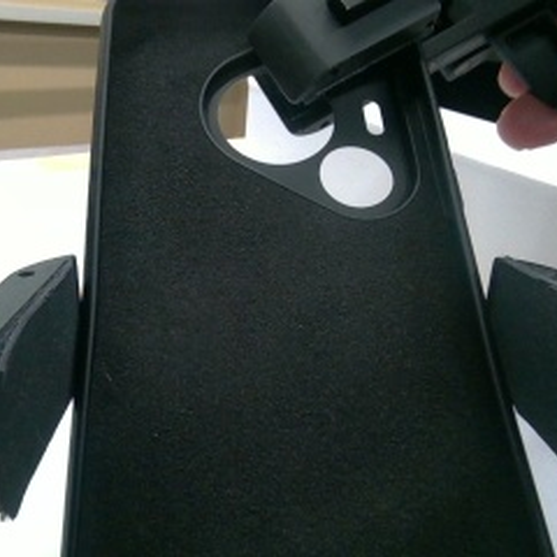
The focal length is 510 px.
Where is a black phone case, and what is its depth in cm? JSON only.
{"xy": [295, 430], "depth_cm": 8.1}
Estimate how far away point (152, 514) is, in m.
0.075
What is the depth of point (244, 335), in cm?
8.9
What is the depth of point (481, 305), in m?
0.091
